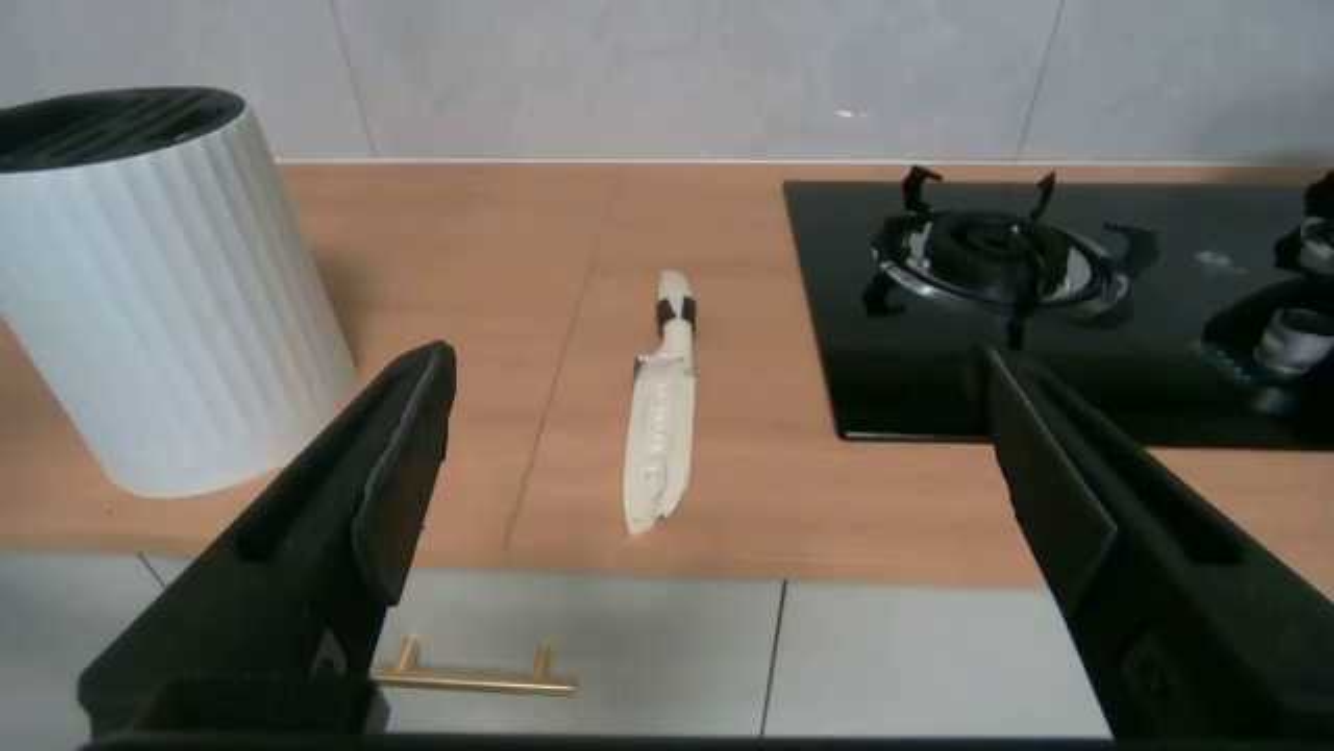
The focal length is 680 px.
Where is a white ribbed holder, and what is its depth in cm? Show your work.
Position in the image: (163, 301)
Opposite edges: (107, 161), (235, 482)
Size in pixels = √((235 − 107)² + (482 − 161)²) = 346 px
Physical size ≈ 19.0 cm
Depth = focal length × physical size ÷ size in pixels = 680 × 19.0 ÷ 346 = 37.3 cm
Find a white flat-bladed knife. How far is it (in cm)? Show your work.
Position in the image: (659, 437)
Opposite edges: (632, 400), (692, 405)
Size in pixels = √((692 − 632)² + (405 − 400)²) = 60 px
Physical size ≈ 3.7 cm
Depth = focal length × physical size ÷ size in pixels = 680 × 3.7 ÷ 60 = 41.9 cm
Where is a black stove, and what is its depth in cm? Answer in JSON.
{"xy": [1155, 284], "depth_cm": 54.0}
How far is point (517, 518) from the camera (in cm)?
37.4
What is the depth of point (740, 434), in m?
0.416
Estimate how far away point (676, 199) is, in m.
0.679
